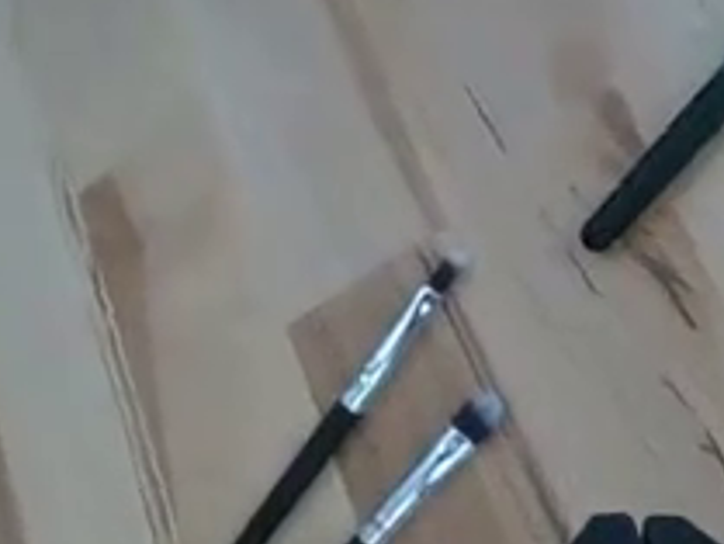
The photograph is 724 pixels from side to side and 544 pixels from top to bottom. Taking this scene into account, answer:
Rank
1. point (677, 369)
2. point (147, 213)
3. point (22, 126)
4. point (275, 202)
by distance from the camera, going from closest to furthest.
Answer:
1. point (677, 369)
2. point (275, 202)
3. point (147, 213)
4. point (22, 126)

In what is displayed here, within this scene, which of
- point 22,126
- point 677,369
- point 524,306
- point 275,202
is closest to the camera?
point 677,369

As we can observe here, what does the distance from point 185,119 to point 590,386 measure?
0.412 feet

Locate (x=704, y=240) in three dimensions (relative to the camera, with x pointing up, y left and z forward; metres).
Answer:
(0.006, -0.064, 0.203)

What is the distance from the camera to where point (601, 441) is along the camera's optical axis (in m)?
0.205

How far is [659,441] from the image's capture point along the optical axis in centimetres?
19.9

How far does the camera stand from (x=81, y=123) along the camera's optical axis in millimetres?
302

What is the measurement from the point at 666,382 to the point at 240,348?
0.100 m

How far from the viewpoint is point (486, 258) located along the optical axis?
0.747 feet

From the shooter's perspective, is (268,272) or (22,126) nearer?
(268,272)

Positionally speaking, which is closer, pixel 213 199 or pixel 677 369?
pixel 677 369

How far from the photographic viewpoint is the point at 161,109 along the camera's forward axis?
28.7cm

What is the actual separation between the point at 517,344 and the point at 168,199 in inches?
3.99

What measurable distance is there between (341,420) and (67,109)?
12.2 cm

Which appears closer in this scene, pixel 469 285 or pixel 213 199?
pixel 469 285

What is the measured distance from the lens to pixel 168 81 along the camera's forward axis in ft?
0.945

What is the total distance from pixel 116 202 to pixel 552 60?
0.117 m

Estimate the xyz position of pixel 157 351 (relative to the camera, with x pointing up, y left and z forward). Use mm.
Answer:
(-19, 46, 271)

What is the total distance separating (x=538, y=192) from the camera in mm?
224

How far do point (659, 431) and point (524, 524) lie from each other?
3.2cm

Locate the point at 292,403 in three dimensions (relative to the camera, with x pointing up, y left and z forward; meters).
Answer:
(-0.029, 0.014, 0.246)

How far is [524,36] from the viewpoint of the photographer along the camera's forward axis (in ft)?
0.770

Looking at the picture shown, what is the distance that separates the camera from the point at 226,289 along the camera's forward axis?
263 millimetres
